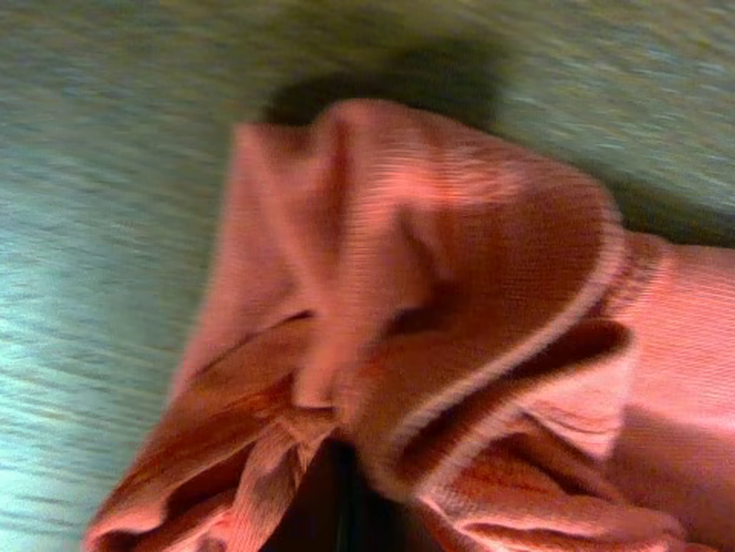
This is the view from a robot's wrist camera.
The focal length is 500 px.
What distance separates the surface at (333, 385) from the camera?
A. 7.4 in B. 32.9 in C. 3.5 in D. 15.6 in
C.

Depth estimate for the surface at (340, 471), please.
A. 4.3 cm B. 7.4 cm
B.

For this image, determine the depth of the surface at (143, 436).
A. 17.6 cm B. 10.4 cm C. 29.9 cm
B.

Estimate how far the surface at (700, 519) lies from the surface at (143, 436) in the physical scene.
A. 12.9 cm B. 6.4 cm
A.

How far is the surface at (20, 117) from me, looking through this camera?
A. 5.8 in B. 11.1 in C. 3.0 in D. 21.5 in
C.

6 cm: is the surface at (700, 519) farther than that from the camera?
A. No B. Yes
B.

